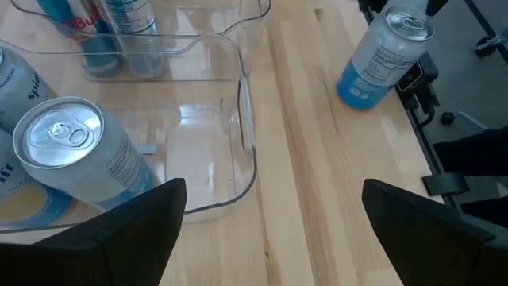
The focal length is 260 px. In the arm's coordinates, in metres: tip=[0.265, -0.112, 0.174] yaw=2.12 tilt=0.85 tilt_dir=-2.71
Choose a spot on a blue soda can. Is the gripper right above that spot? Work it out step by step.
Blue soda can: at (76, 15)
Where the gripper would land: (244, 245)
Error right in the image ≈ -0.185 m
Error up in the image ≈ 0.202 m
Image right, in the arm's axes = (cos(yaw), sin(yaw)) = (cos(2.12), sin(2.12)) = (-0.522, 0.853)
Image up, in the arm's axes = (-sin(yaw), cos(yaw)) = (-0.853, -0.522)
Move = error right × image right + error up × image up = -0.185 × (-0.522, 0.853) + 0.202 × (-0.853, -0.522) = (-0.076, -0.263) m
Target = tip + move = (0.265, -0.112) + (-0.076, -0.263) = (0.189, -0.375) m
Distance to move = √((-0.076)² + (-0.263)²) = 0.274 m
Lined up (within 0.02 m)? 0.274 ≥ 0.02, so no
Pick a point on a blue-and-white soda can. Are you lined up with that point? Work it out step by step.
Blue-and-white soda can: at (34, 205)
Where the gripper would land: (244, 245)
Error right in the image ≈ -0.179 m
Error up in the image ≈ 0.019 m
Image right, in the arm's axes = (cos(yaw), sin(yaw)) = (cos(2.12), sin(2.12)) = (-0.522, 0.853)
Image up, in the arm's axes = (-sin(yaw), cos(yaw)) = (-0.853, -0.522)
Move = error right × image right + error up × image up = -0.179 × (-0.522, 0.853) + 0.019 × (-0.853, -0.522) = (0.077, -0.163) m
Target = tip + move = (0.265, -0.112) + (0.077, -0.163) = (0.342, -0.275) m
Distance to move = √(0.077² + (-0.163)²) = 0.180 m
Lined up (within 0.02 m)? 0.180 ≥ 0.02, so no
